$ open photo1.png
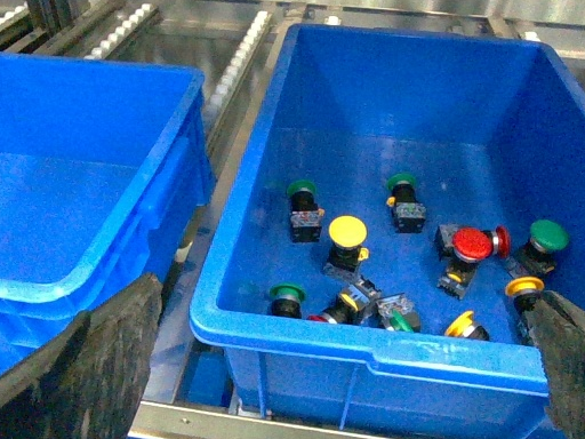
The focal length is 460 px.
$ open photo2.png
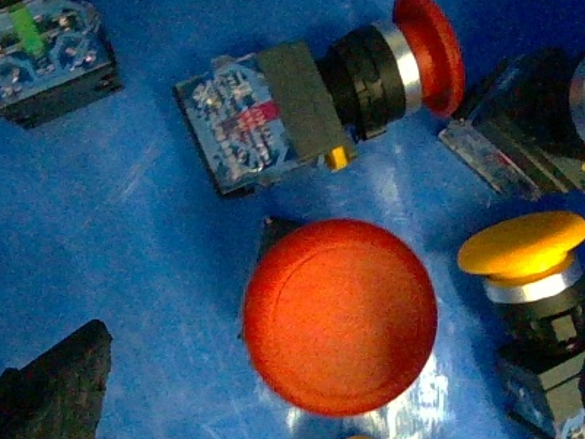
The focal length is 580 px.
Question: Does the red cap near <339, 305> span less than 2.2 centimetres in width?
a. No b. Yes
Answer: a

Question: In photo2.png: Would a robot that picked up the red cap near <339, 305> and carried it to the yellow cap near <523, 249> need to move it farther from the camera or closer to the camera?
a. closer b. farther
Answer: b

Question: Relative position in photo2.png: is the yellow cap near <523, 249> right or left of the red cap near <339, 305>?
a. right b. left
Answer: a

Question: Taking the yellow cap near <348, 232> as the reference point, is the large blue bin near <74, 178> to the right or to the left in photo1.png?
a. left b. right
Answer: a

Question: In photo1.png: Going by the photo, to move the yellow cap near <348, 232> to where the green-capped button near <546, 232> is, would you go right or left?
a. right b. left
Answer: a

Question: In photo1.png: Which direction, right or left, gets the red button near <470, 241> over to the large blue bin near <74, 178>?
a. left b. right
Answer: a

